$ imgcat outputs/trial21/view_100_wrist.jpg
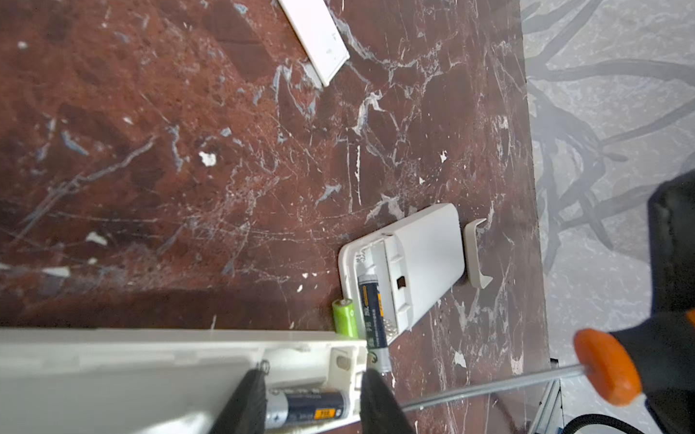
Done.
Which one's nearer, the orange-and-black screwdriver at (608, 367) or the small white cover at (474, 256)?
orange-and-black screwdriver
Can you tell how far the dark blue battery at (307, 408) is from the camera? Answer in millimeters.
105
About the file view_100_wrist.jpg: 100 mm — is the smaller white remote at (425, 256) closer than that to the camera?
No
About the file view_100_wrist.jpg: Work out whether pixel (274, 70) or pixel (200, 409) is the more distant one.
pixel (274, 70)
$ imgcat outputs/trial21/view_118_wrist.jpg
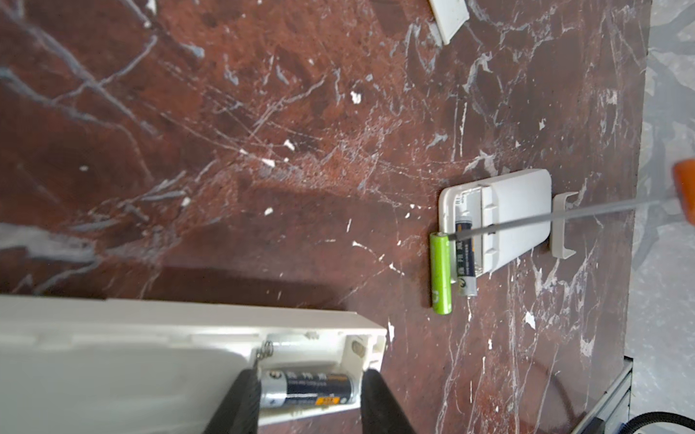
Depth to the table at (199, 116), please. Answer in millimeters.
100
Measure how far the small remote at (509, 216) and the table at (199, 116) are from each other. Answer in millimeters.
195
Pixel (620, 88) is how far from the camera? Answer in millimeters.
462
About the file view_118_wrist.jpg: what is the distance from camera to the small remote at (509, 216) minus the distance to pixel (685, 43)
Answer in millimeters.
-351
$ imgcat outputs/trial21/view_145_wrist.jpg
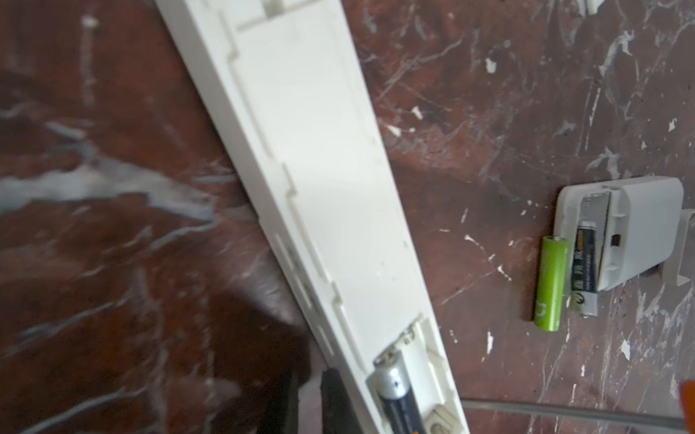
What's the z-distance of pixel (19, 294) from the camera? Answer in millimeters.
56
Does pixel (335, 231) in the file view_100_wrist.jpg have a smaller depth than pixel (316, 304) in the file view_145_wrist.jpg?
No
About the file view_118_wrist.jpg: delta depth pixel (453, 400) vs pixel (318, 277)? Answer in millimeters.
87
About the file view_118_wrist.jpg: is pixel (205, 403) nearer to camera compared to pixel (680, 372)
Yes
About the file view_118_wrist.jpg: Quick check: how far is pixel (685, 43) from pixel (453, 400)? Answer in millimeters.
684
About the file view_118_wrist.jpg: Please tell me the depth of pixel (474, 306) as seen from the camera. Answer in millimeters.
237
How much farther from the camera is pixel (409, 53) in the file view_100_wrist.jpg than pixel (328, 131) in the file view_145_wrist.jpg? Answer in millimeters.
174
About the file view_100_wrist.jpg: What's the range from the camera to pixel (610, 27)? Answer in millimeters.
586
